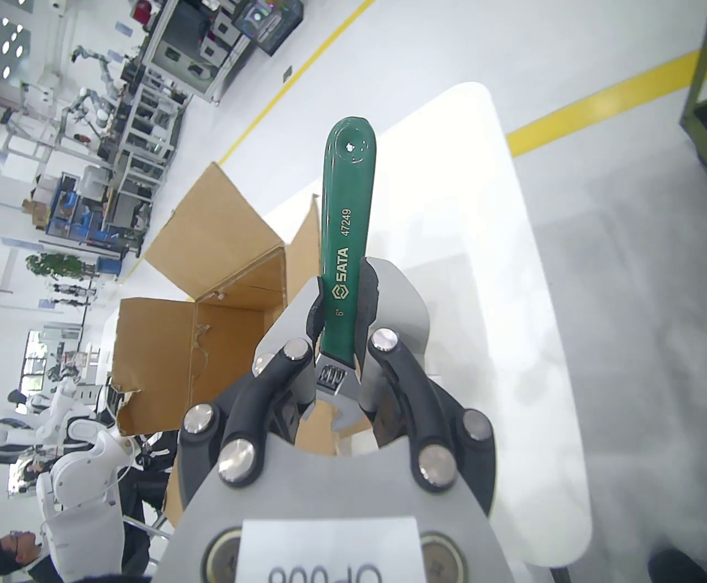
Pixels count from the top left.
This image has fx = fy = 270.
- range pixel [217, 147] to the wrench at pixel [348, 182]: 3.39m.
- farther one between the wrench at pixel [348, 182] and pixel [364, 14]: Pixel [364, 14].
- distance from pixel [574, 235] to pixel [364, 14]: 1.84m.
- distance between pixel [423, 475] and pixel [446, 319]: 0.30m.
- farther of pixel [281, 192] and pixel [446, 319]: Pixel [281, 192].
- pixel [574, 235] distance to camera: 0.72m.
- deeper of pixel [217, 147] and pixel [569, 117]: Pixel [217, 147].
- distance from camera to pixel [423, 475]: 0.05m.
